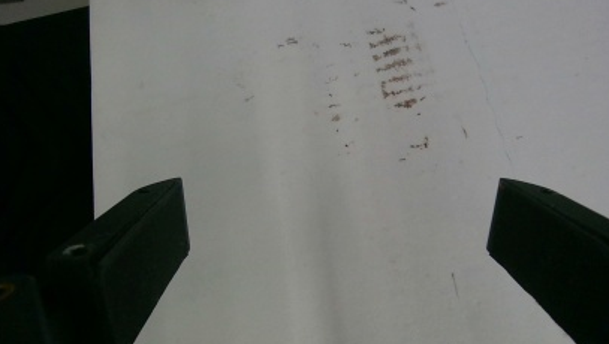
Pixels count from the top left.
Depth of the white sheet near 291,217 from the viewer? It's 22.7 cm away.
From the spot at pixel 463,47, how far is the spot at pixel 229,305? Around 25.9 cm.
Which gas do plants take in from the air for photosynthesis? Carbon dioxide
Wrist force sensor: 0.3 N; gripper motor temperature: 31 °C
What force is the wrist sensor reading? The wrist force sensor reads 0.3 N.
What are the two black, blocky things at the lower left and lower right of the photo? They are the fingers of the gripper.
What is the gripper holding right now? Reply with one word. Nothing
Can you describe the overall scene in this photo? A pale, flat surface fills most of the view, with some brownish scuff marks near the top and a few thin scratches. Two dark gripper fingers reach in from the lower left and lower right. There is a very dark area along the left side.
